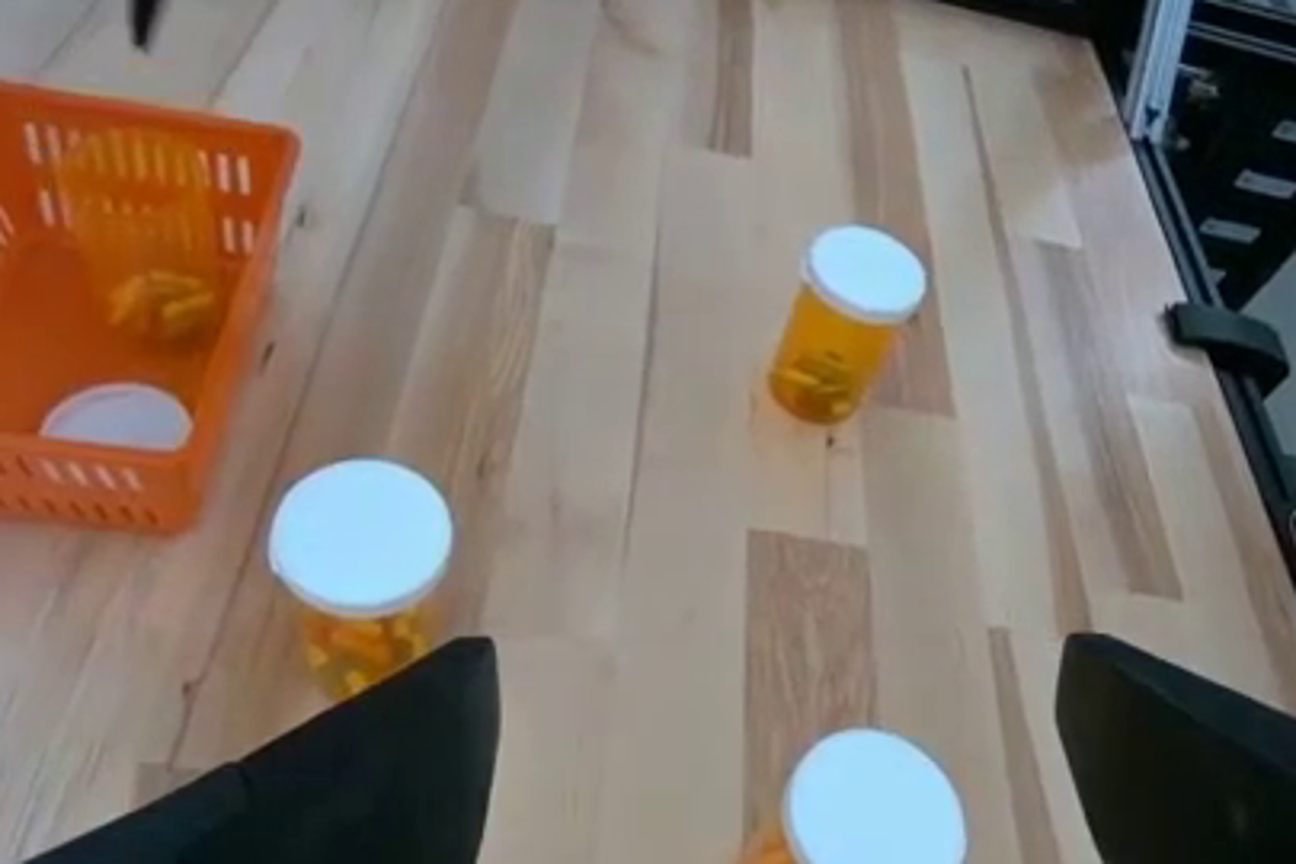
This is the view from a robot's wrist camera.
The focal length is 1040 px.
1. Grasp planning: width of the round white cap at (862, 270) (meters)? Answer in a sentence.
I'd say 0.044 m.
2. Say the depth of the round white cap at (862, 270). Answer in meters. Tell me briefly.
0.376 m.
